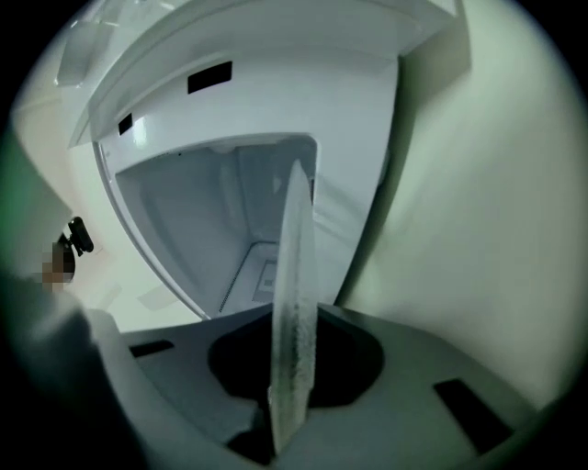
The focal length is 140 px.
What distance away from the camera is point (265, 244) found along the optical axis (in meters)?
0.41

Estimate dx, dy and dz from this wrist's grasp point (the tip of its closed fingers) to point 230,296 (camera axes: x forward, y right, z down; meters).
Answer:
(0.172, -0.144, 0.087)

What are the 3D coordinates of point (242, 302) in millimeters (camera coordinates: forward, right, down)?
(278, -123, 150)

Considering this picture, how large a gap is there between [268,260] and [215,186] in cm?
23.7

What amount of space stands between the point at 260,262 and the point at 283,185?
0.21m

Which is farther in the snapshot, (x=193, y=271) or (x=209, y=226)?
(x=209, y=226)

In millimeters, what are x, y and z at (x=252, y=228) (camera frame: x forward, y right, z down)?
(382, -128, -19)

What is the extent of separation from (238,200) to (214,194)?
78 mm

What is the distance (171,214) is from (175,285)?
10.3 centimetres

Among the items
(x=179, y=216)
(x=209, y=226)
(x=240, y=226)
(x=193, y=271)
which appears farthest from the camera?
(x=240, y=226)

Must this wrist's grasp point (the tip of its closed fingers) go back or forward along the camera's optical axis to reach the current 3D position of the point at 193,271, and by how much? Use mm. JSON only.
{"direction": "forward", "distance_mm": 81}

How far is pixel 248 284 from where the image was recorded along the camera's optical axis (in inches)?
12.40

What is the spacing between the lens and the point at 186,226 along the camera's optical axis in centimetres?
17.2

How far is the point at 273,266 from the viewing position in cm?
37.3

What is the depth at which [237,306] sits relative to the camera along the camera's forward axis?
26.9 centimetres

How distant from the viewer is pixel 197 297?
195 millimetres

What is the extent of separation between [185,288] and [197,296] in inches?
1.41

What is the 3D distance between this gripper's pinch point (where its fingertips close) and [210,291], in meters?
0.21

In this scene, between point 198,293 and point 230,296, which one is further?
point 230,296

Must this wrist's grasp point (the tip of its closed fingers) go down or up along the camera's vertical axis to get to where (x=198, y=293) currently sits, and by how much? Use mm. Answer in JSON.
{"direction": "down", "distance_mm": 47}

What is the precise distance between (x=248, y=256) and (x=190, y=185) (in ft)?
0.80

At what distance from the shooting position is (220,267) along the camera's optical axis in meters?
0.26

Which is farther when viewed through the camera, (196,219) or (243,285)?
(243,285)

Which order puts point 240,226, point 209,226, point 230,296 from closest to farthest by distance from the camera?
point 209,226 → point 230,296 → point 240,226

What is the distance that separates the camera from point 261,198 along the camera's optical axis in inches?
12.87

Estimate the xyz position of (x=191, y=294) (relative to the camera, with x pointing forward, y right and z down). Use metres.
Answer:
(0.181, -0.170, 0.096)

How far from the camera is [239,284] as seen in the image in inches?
12.10
